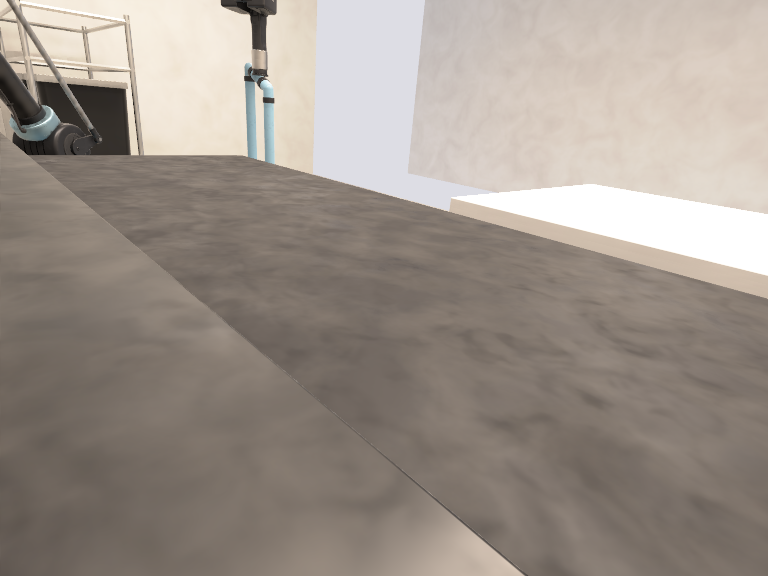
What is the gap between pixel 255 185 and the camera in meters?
0.734

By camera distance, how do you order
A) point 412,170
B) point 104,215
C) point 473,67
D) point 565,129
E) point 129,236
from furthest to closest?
point 412,170, point 473,67, point 565,129, point 104,215, point 129,236

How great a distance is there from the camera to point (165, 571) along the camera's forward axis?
0.302ft

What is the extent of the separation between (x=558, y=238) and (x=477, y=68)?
21.951 ft

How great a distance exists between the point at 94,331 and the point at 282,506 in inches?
4.72

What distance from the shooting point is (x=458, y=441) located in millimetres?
196

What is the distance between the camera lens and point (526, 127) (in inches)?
242.42

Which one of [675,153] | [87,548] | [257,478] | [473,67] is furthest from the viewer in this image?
[473,67]

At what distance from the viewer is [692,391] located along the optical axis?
0.251 meters

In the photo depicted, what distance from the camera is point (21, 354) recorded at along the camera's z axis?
16.0cm

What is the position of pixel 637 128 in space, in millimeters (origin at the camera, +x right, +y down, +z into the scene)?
(2925, -1840, 5179)

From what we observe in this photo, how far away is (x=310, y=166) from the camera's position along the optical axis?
5782 millimetres

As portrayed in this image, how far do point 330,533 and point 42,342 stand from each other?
0.137 m

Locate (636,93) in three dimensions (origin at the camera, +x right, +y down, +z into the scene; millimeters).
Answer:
(2879, -2218, 5119)

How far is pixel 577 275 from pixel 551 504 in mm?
306

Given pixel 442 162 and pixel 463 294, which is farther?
pixel 442 162

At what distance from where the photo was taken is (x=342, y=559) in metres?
0.098

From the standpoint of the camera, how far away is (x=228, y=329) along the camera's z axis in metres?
0.190

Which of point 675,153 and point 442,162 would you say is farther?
point 442,162

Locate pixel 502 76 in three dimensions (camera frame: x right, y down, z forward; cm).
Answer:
(165.5, -295.4, 627.1)

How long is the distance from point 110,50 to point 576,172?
526.5 centimetres

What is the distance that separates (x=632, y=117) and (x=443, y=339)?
236.84 inches
